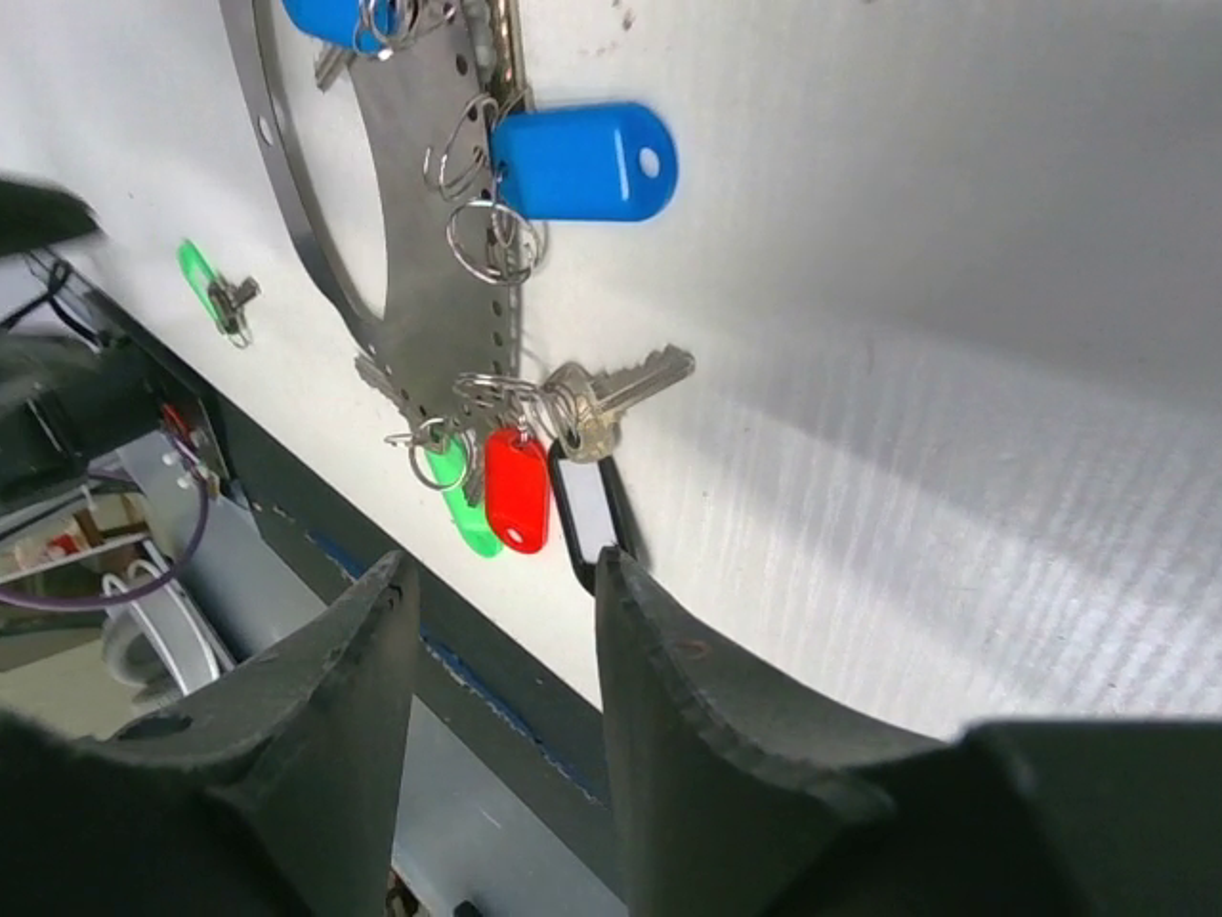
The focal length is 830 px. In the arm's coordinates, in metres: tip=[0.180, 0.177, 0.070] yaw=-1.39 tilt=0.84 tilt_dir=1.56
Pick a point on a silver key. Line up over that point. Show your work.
Silver key: at (610, 392)
Spot straight below the gripper: (708, 424)
Error right in the image: about -0.026 m
Error up in the image: about -0.004 m
Image right, in the arm's axes = (cos(yaw), sin(yaw)) = (cos(-1.39), sin(-1.39)) = (0.180, -0.984)
Image up, in the arm's axes = (-sin(yaw), cos(yaw)) = (0.984, 0.180)
Move = error right * image right + error up * image up = -0.026 * (0.180, -0.984) + (-0.004) * (0.984, 0.180) = (-0.009, 0.025) m
Target = tip + move = (0.180, 0.177) + (-0.009, 0.025) = (0.171, 0.202) m
Distance to move = sqrt((-0.009)^2 + 0.025^2) = 0.027 m
Lined up to begin with (within 0.02 m)? 0.027 >= 0.02, so no
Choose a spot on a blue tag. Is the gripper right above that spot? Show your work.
Blue tag: at (587, 161)
Spot straight below the gripper: (708, 424)
Error right in the image: about -0.034 m
Error up in the image: about 0.050 m
Image right, in the arm's axes = (cos(yaw), sin(yaw)) = (cos(-1.39), sin(-1.39)) = (0.180, -0.984)
Image up, in the arm's axes = (-sin(yaw), cos(yaw)) = (0.984, 0.180)
Move = error right * image right + error up * image up = -0.034 * (0.180, -0.984) + 0.050 * (0.984, 0.180) = (0.043, 0.042) m
Target = tip + move = (0.180, 0.177) + (0.043, 0.042) = (0.223, 0.219) m
Distance to move = sqrt(0.043^2 + 0.042^2) = 0.060 m
Lined up (within 0.02 m)? 0.060 >= 0.02, so no
